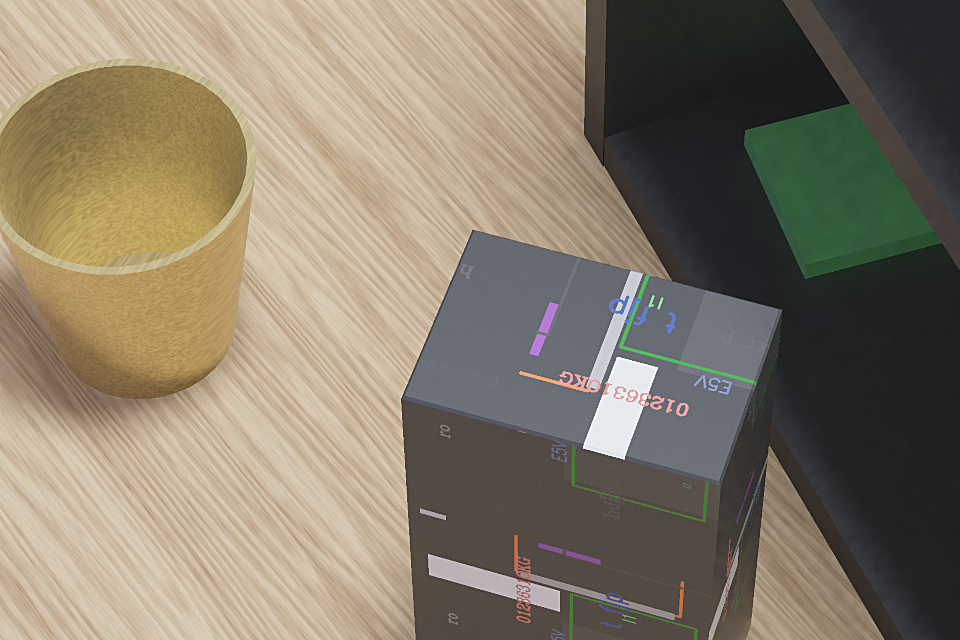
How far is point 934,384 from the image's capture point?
1.121 meters

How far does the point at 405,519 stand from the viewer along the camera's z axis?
1112 mm

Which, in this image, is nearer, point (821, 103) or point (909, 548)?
point (909, 548)

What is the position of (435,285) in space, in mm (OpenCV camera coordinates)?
(-16, -12, 1168)

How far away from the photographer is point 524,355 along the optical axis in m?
0.935

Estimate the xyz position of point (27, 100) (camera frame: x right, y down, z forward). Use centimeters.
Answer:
(-14.9, -7.2, 110.3)

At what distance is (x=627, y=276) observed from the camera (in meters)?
0.951

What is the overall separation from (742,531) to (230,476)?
0.684 feet

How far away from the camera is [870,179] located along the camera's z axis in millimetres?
1161

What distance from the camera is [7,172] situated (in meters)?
1.103

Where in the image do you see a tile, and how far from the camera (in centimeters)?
[835, 191], 115.8 centimeters

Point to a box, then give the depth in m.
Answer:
(586, 452), 0.919 m

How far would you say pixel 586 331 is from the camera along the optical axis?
0.940 meters

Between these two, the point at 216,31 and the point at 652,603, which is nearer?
the point at 652,603

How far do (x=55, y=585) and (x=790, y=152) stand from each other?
0.296m

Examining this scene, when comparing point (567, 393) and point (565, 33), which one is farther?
point (565, 33)

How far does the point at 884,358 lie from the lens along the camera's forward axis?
1127mm

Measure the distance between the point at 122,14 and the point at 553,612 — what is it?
354 millimetres

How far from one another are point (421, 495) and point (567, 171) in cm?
25.7
